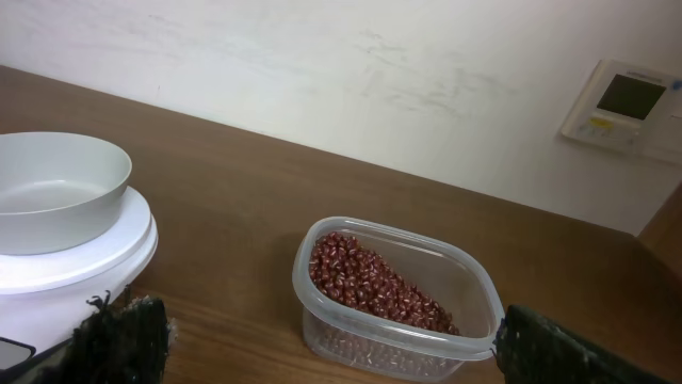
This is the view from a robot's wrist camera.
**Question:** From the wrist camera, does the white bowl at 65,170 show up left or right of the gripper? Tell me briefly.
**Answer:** Looks like left.

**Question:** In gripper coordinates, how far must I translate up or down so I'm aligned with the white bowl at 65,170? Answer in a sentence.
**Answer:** Shift 3.9 centimetres down.

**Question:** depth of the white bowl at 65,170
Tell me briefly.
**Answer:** Looks like 30.7 centimetres.

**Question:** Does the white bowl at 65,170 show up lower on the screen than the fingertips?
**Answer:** No.

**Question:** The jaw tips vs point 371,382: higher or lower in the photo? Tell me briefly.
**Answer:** The jaw tips are higher in the photo.

